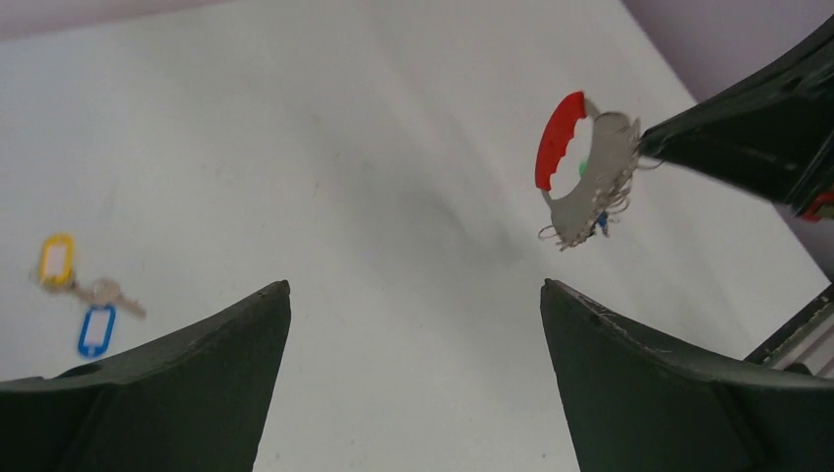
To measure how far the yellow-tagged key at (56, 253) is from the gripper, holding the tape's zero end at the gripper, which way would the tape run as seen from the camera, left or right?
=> left
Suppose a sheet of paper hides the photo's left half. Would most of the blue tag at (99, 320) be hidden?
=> yes
